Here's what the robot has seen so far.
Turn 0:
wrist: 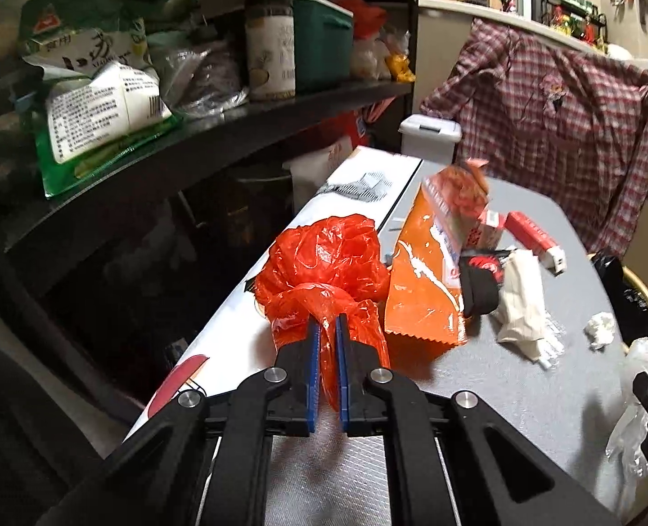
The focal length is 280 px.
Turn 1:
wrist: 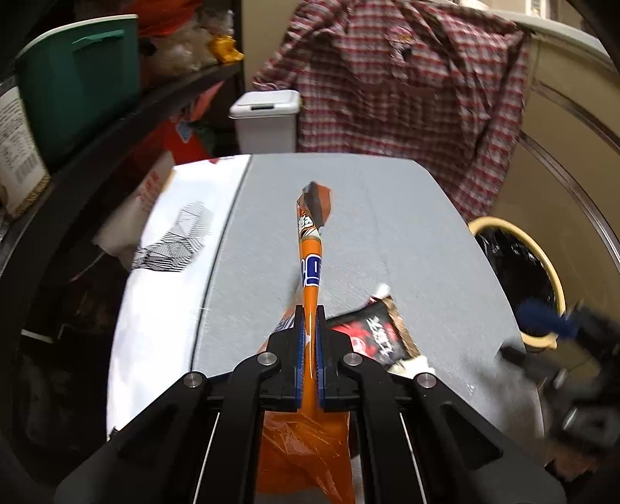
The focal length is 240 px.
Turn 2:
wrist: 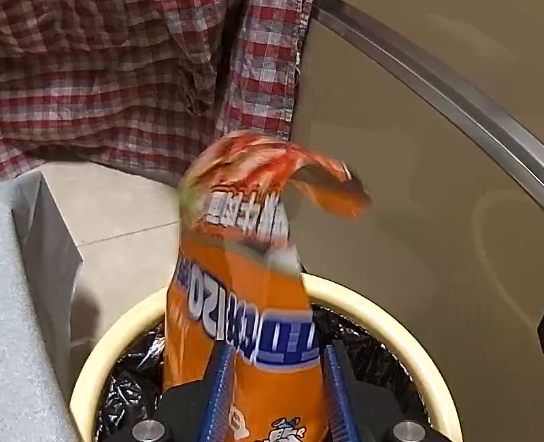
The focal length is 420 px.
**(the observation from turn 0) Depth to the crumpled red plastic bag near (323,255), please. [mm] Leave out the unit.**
157

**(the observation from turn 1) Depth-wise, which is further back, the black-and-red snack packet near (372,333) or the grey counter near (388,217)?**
grey counter

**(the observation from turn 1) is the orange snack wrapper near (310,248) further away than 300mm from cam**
No

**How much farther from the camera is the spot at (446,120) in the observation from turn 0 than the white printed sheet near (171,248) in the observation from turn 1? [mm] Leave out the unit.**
562

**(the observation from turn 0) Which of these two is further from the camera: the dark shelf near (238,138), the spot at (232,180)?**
spot at (232,180)

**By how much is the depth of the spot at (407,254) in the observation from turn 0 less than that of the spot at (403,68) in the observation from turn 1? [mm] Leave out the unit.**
356

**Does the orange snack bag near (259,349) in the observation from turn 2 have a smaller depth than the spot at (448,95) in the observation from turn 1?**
Yes

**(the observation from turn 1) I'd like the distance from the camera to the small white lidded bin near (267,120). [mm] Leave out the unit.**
568

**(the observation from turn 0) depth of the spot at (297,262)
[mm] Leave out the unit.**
154

